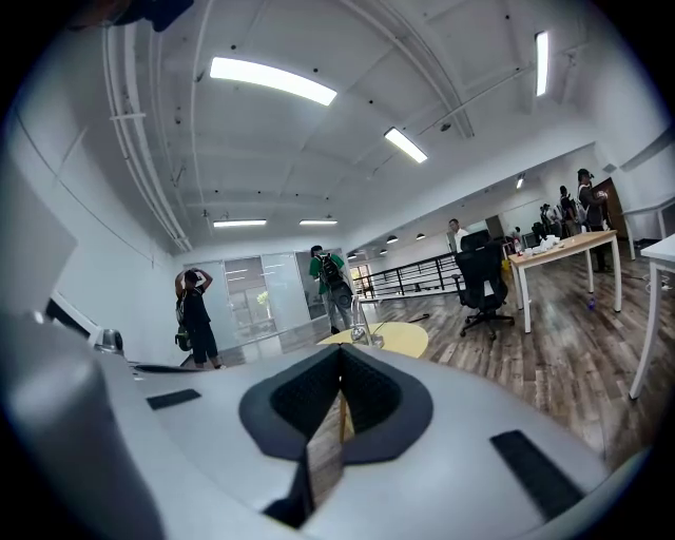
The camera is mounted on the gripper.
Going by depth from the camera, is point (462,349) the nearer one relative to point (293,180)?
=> yes
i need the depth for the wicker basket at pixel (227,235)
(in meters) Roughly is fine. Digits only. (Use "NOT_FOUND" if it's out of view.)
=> NOT_FOUND
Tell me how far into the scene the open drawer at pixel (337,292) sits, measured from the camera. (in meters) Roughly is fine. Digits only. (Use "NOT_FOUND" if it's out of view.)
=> NOT_FOUND
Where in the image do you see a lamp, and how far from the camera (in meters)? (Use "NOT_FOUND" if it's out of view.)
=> (361,324), 0.6 metres
